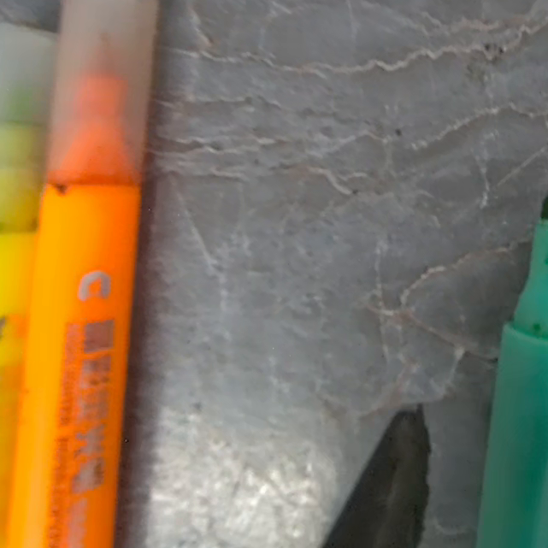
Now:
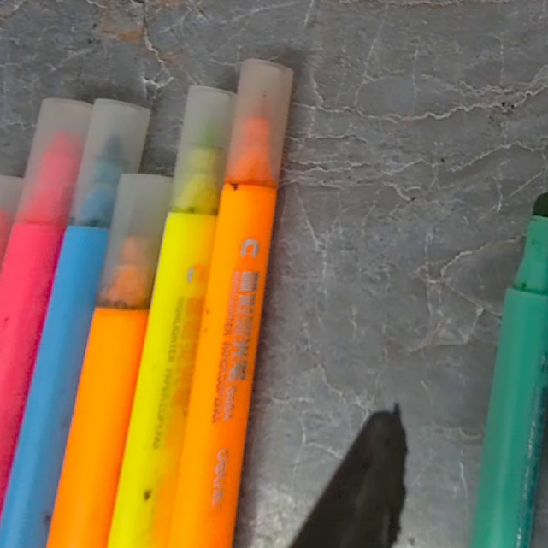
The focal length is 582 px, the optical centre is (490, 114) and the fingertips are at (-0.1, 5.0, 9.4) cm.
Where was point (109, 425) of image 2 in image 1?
out of view
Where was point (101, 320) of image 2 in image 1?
out of view
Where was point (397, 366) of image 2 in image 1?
[341, 437]
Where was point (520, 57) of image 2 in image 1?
out of view
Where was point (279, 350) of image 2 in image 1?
[160, 424]
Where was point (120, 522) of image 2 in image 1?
out of view
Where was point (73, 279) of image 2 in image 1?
out of view
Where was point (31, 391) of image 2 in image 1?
out of view
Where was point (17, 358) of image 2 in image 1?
out of view
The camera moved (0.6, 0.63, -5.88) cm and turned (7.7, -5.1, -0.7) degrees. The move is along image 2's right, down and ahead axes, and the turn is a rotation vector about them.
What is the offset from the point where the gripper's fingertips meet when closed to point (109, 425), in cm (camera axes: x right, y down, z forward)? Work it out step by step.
Match in image 1: out of view, so can't triangulate
Depth by eye ≈ 15.3 cm
Right of the camera ≈ -10.1 cm
Down from the camera ≈ 7.7 cm
From the fingertips = (right, down, depth) - fingertips = (-10.1, 7.7, 15.3) - (-0.1, 5.0, 9.4) = (-10.0, 2.7, 5.9) cm
Between the fingers? no
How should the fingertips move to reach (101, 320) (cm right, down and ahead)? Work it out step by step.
Match in image 1: out of view, so can't triangulate
Depth by eye ≈ 15.8 cm
Right of the camera ≈ -10.6 cm
Down from the camera ≈ 5.3 cm
From the fingertips = (right, down, depth) - fingertips = (-10.6, 5.3, 15.8) - (-0.1, 5.0, 9.4) = (-10.5, 0.3, 6.4) cm
Between the fingers? no
